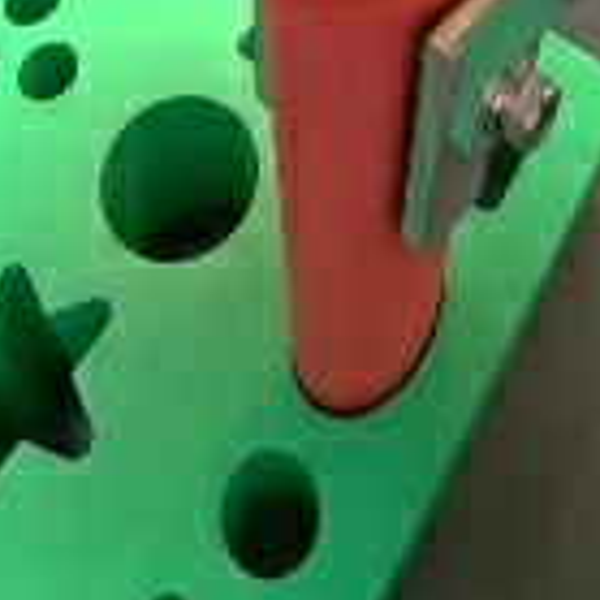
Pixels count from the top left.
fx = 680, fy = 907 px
Input: Range to the red peg at <369, 127>?
A. 4.9 inches B. 8.5 inches C. 14.6 inches D. 25.1 inches
Output: A. 4.9 inches
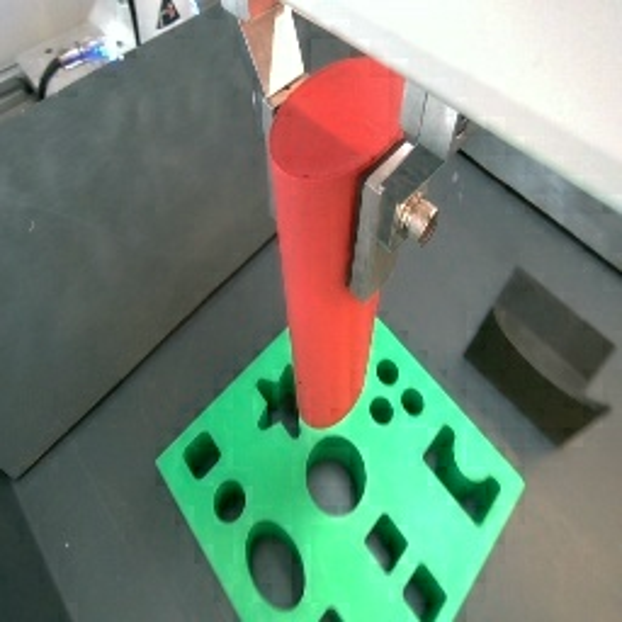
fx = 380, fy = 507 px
Input: Range to the long smooth red peg at <329, 268>?
A. 3.0 inches B. 5.9 inches C. 11.4 inches D. 22.2 inches
Output: B. 5.9 inches
